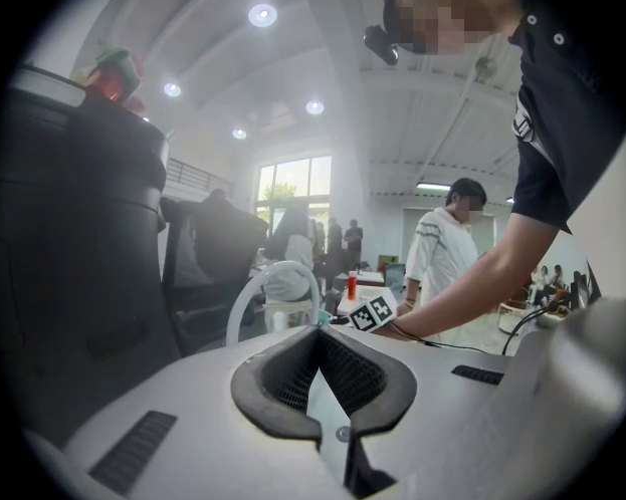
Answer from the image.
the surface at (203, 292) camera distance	57.8cm.
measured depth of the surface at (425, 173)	264.1cm.
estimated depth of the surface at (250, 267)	82.0cm.
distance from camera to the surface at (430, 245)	75.2cm.
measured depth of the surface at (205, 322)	56.2cm.
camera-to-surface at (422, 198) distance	381.4cm.
